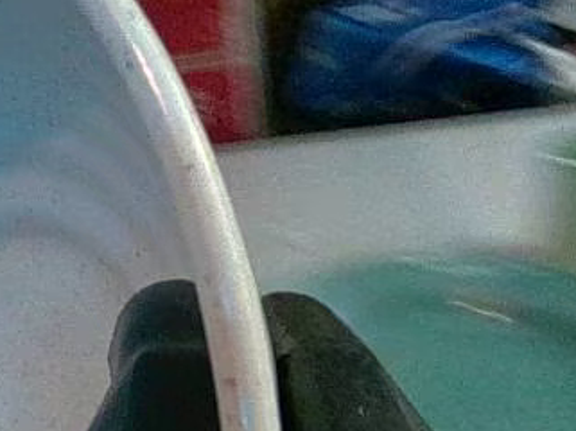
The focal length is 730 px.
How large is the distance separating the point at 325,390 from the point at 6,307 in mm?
80

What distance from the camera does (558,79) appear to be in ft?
3.009

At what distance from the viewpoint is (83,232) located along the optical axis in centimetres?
11.6

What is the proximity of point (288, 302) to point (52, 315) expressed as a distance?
5.7cm

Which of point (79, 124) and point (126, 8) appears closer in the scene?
point (126, 8)

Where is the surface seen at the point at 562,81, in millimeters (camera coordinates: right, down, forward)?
(314, -154, 916)

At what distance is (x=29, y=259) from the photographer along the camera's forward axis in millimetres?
123

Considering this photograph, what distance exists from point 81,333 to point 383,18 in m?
0.887

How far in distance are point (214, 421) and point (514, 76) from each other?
0.916 metres

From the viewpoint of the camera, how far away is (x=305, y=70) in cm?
96.4

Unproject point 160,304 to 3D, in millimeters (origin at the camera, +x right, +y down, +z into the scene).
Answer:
(-14, 10, 77)

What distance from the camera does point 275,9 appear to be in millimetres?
995

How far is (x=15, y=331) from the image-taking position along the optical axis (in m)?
0.124

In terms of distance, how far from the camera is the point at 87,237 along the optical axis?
4.55 inches

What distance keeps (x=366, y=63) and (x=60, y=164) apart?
33.66 inches

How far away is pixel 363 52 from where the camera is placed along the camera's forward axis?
93.5 cm

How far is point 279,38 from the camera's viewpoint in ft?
3.236

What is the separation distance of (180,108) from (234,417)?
0.083ft

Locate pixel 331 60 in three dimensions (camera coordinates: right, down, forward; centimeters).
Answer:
(5.1, -19.4, 94.8)
